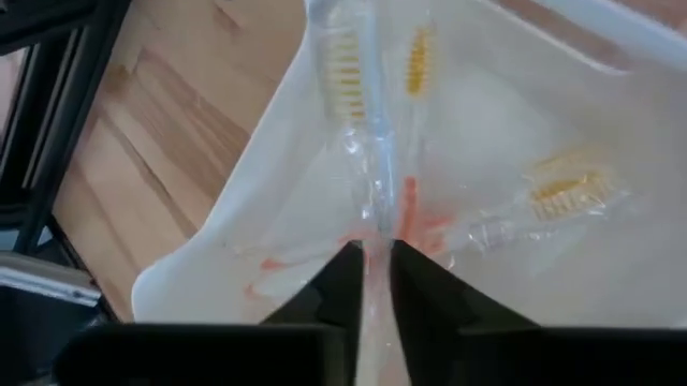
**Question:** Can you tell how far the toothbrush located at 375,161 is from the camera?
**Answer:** 6.9 in

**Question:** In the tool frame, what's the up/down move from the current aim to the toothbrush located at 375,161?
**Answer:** Up 0.4 in

